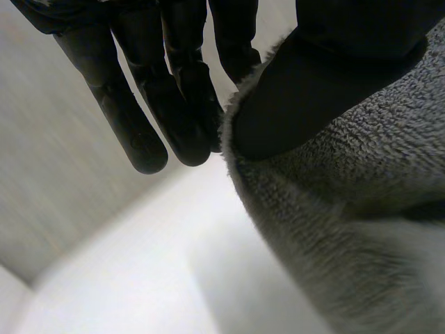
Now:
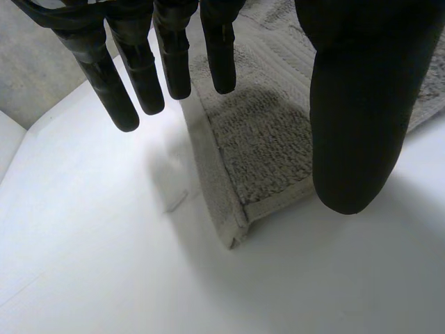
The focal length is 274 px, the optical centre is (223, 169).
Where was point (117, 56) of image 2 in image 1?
[129, 205]
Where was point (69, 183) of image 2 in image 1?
out of view
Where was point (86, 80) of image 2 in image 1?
[97, 230]
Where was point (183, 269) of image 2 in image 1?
out of view
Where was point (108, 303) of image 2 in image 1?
out of view
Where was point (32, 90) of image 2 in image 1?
[42, 243]
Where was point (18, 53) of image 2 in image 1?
[35, 212]
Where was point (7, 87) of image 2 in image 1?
[19, 243]
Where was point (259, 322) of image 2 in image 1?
out of view
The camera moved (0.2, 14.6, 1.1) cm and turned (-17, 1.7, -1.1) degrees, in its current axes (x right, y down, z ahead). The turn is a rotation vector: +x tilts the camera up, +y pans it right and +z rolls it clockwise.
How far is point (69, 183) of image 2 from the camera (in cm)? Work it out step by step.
In image 1: out of view, so can't triangulate
Estimated depth ≈ 26.5 cm
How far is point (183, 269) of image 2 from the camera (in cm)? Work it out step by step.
In image 1: out of view, so can't triangulate
Estimated depth ≈ 12.7 cm
